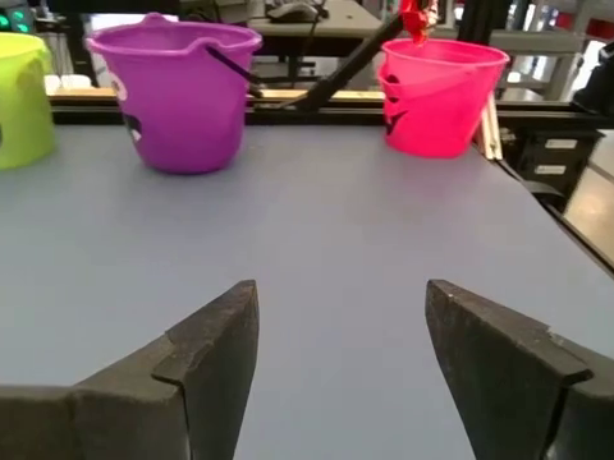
distance the baskets at [439, 107] and pixel [517, 184]
(A) 23.8 cm (B) 6.3 cm (C) 12.3 cm
=> (C) 12.3 cm
Depth estimate for the baskets at [439, 107], please.
(A) 47.6 cm (B) 28.4 cm
=> (A) 47.6 cm
the depth at pixel [8, 252]?
(A) 6.1 cm (B) 10.7 cm (C) 32.7 cm (D) 18.7 cm
=> (C) 32.7 cm
Straight-line distance, pixel [535, 93] to pixel [343, 197]?
(A) 705.9 cm (B) 1168.1 cm (C) 257.7 cm (D) 426.5 cm
=> (C) 257.7 cm
I need to know: is pixel [390, 234] nearer the camera than pixel [535, 93] is?
(A) Yes (B) No
=> (A) Yes
the depth at pixel [343, 197]?
(A) 19.9 cm (B) 42.4 cm (C) 13.7 cm (D) 29.1 cm
=> (B) 42.4 cm
